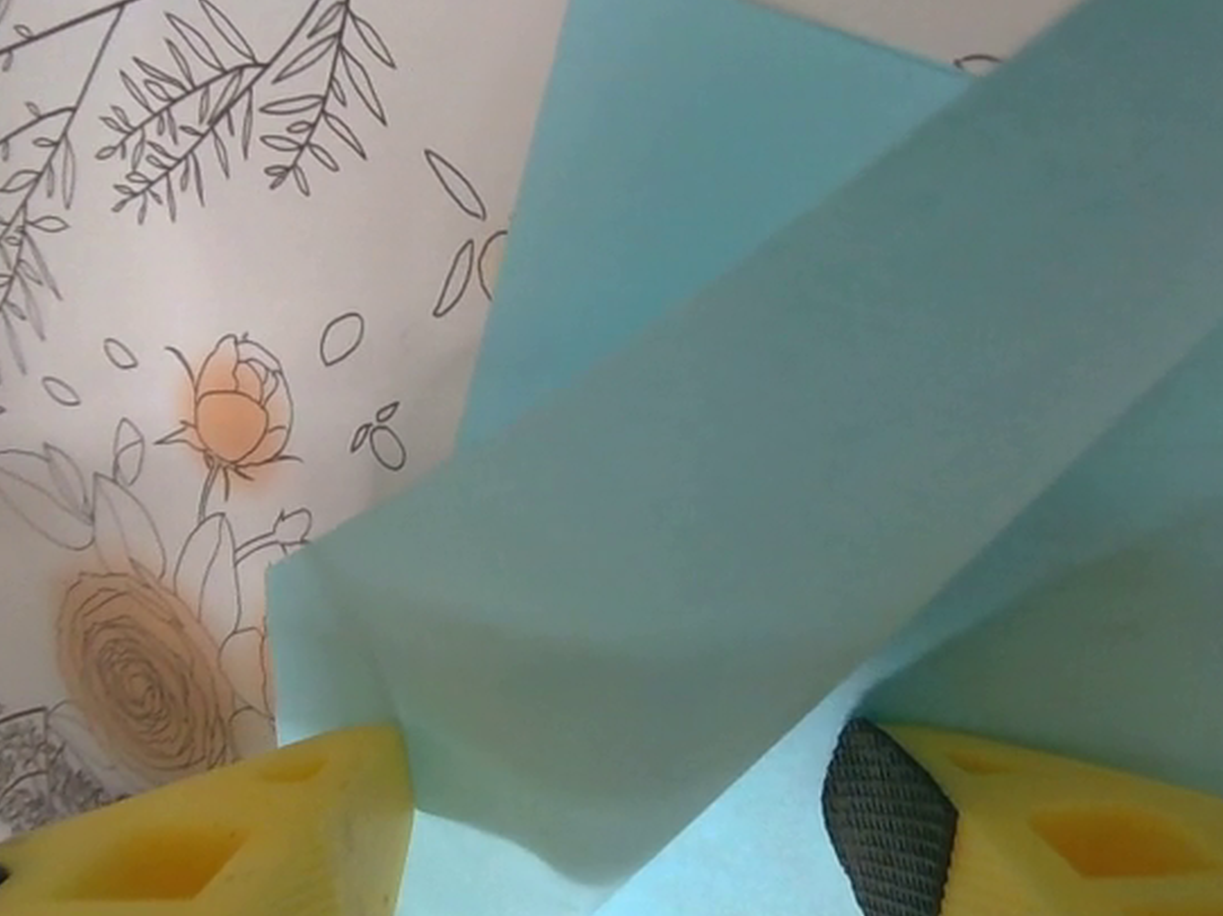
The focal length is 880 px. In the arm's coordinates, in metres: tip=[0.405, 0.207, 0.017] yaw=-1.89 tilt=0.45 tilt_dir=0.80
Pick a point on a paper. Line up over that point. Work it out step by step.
Paper: at (806, 402)
Going straight down, the gripper lands at: (642, 759)
Error right in the image: about 0.015 m
Error up in the image: about 0.040 m
Image right, in the arm's axes = (cos(yaw), sin(yaw)) = (cos(-1.89), sin(-1.89)) = (-0.314, -0.949)
Image up, in the arm's axes = (-sin(yaw), cos(yaw)) = (0.949, -0.314)
Move = error right * image right + error up * image up = 0.015 * (-0.314, -0.949) + 0.040 * (0.949, -0.314) = (0.033, -0.027) m
Goal = tip + move = (0.405, 0.207) + (0.033, -0.027) = (0.438, 0.180) m
Distance to move = sqrt(0.033^2 + (-0.027)^2) = 0.043 m
Lined up before the move (within 0.02 m)? 0.043 >= 0.02, so no
